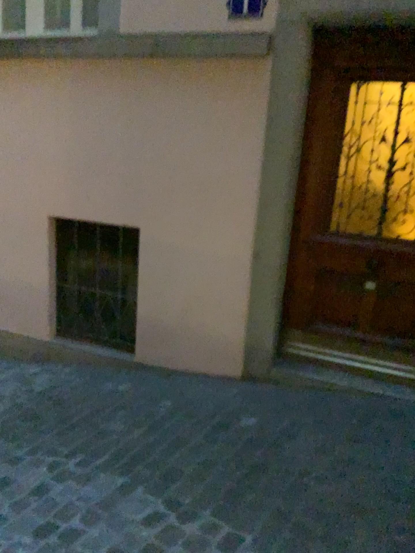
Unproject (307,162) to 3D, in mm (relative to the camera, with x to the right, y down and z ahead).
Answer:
(613, -663, 2842)

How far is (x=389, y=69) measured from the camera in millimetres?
2584

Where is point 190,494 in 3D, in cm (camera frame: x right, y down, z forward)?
(-7, 92, 191)

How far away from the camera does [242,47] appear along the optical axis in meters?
2.65

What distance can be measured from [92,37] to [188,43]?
0.68 m

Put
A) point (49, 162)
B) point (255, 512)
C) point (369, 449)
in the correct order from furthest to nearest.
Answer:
1. point (49, 162)
2. point (369, 449)
3. point (255, 512)

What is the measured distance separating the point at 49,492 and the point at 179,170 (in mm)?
1909

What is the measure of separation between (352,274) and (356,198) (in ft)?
1.52

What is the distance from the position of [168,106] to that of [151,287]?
118 cm

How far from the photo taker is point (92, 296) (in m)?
3.56

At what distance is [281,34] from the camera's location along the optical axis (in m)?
2.55

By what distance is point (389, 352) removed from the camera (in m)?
2.88

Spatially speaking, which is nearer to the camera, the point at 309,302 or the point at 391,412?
the point at 391,412

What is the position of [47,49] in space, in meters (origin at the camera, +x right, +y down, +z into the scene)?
(-1.06, -1.47, 3.08)

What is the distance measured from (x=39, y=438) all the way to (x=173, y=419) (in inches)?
27.3

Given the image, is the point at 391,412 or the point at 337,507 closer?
the point at 337,507

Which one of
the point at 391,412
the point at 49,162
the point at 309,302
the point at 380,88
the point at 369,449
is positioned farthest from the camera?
the point at 49,162

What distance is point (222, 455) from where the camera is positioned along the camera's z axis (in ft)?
7.11

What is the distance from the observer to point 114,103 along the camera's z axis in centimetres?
301

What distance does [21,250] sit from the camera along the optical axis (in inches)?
140

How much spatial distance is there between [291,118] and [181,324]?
1474mm

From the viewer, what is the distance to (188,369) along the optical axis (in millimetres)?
3170

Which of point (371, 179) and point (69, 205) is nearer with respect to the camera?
point (371, 179)
